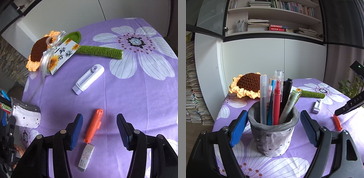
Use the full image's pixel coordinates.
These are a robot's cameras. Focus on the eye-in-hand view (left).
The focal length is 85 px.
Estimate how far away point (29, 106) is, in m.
0.167
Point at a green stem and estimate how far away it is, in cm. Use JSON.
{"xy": [100, 51], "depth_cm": 18.1}
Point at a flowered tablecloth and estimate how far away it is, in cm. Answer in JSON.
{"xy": [141, 102], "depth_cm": 13.6}
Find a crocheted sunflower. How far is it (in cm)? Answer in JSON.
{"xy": [38, 50], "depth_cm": 22.6}
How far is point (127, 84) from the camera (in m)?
0.156
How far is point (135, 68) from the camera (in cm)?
16.3
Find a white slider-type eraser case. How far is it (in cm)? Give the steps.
Position in the image: (88, 79)
Endpoints: (74, 91), (102, 65)
Span in the image = sqrt((102 - 74)^2 + (91 - 65)^2) = 38 px
True span ≈ 7.9 cm
Depth = focal length * true span / span in the image = 85 * 7.9 / 38 = 17.7 cm
